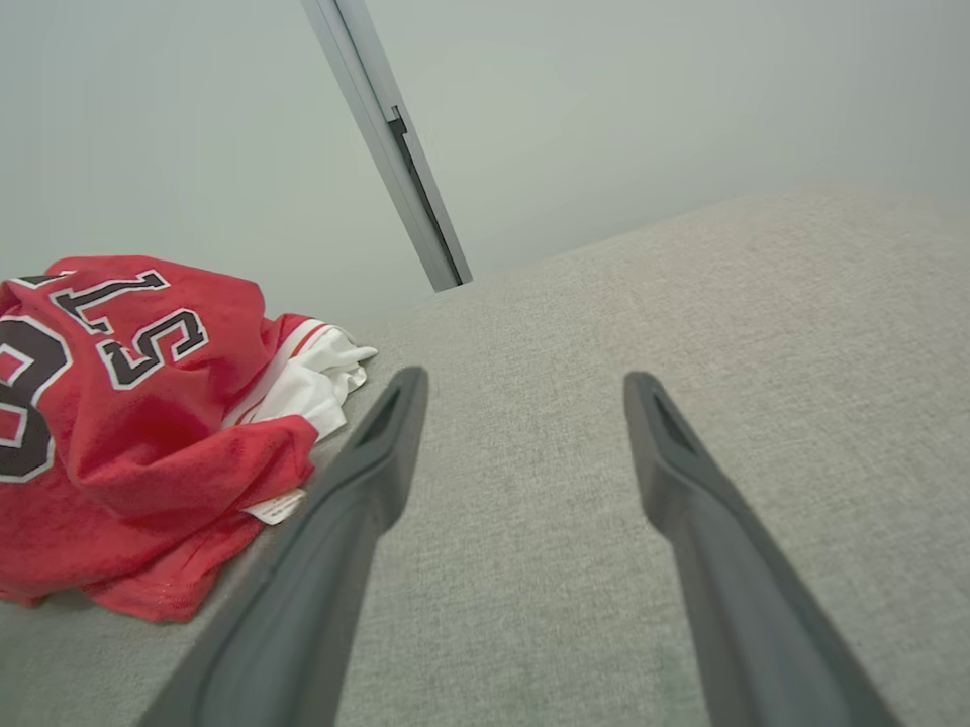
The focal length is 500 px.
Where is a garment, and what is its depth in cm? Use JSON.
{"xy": [111, 423], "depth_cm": 19.5}
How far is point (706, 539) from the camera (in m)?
0.07
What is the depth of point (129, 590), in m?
0.22
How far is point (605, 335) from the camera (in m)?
0.29
